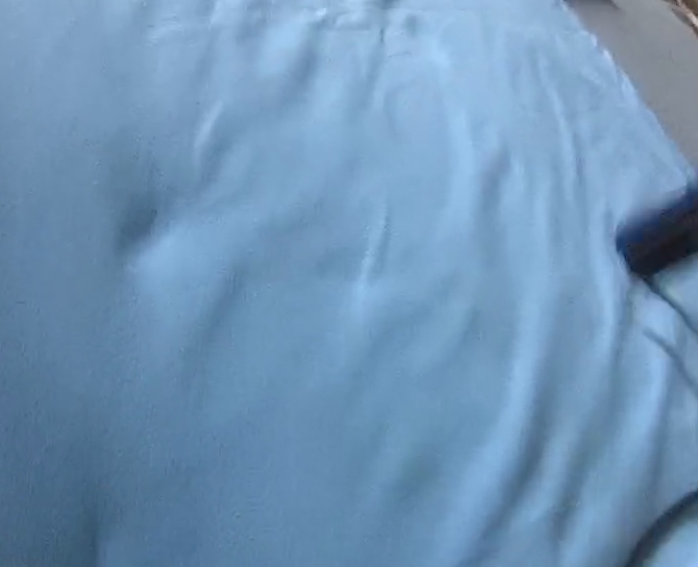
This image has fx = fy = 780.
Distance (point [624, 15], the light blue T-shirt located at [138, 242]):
0.554 metres
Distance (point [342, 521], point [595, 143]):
0.283 metres
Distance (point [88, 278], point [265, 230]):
0.059 metres
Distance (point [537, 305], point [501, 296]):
0.018 metres
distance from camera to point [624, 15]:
0.617 metres
